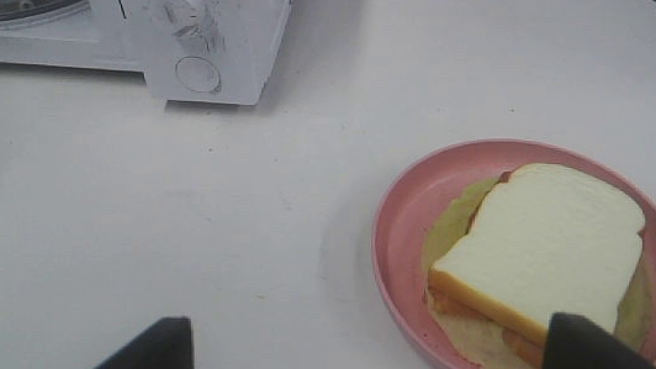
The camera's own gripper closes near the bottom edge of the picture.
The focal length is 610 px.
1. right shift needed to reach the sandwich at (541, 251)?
yep
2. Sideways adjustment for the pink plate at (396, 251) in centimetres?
right: 2.6
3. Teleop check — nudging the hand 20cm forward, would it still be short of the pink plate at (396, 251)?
yep
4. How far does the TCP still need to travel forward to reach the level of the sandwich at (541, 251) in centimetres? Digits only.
24.5
